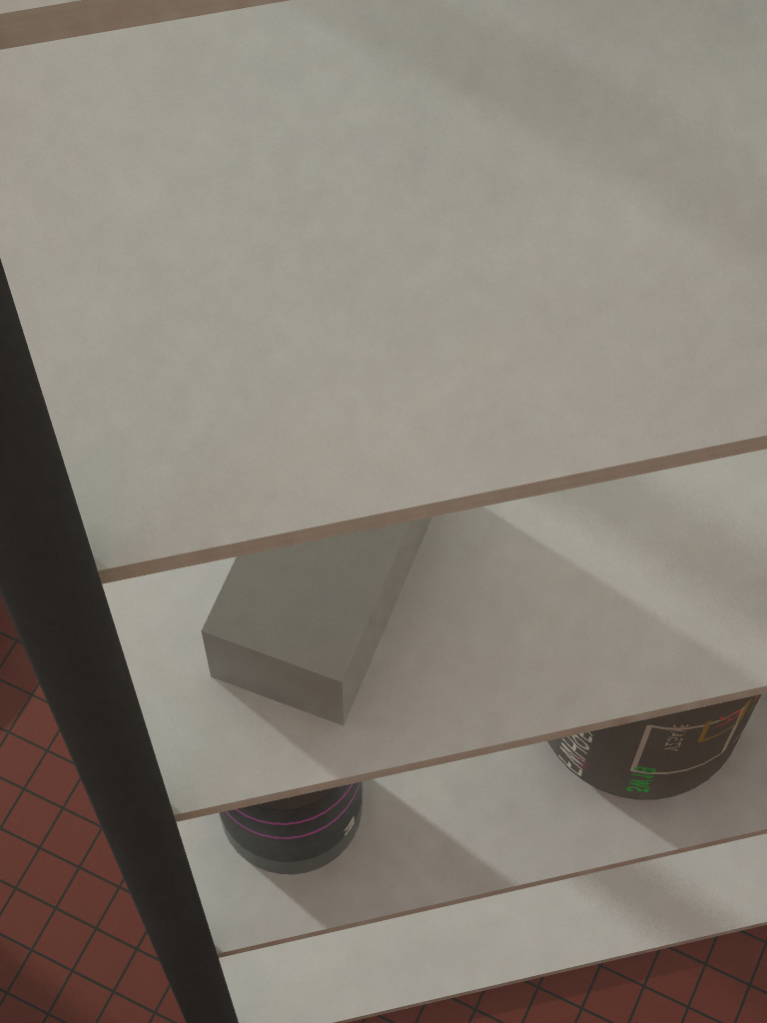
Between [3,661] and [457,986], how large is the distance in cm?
25.2

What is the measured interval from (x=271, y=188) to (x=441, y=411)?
0.216 ft

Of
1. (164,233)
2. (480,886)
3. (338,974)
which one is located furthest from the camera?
(338,974)

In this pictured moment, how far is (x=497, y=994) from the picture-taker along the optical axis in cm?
76.2

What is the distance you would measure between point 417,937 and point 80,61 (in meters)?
0.464

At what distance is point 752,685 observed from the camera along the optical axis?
499 millimetres

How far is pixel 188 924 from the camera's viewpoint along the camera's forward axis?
0.546 m

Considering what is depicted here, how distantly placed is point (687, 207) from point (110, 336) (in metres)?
0.125

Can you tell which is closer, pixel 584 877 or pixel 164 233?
pixel 164 233

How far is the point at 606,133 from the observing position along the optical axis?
0.398 m

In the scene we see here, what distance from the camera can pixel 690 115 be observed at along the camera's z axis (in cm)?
40.0

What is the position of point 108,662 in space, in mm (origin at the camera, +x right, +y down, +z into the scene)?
(-56, 31, 371)

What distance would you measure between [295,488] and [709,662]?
18.6 cm

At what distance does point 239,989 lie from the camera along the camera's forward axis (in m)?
0.757

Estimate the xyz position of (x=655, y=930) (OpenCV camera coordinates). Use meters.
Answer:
(0.115, 0.177, 0.769)

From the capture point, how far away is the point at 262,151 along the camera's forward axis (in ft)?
1.296

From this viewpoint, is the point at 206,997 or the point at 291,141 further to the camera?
the point at 206,997

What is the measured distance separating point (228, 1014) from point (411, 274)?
37.8 cm

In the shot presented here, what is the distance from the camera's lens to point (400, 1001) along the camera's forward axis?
2.477ft

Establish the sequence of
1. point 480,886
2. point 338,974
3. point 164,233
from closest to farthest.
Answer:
1. point 164,233
2. point 480,886
3. point 338,974

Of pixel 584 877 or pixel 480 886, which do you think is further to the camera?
pixel 584 877

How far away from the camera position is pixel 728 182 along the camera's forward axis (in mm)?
392

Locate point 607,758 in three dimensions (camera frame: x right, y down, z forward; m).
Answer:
(0.075, 0.083, 0.610)
